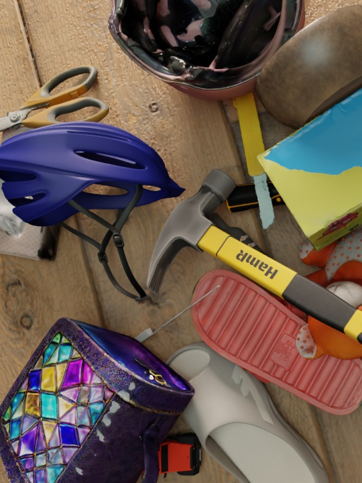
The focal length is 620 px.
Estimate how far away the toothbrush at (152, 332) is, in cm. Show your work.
Edge pixels: (137, 341), (219, 285)
True span across the line of sight: about 12.5 cm
Span in pixels = sqrt((219 - 137)^2 + (341 - 285)^2) = 99 px
Distance = focal length * true span / span in pixels = 620 * 12.5 / 99 = 78.3 cm
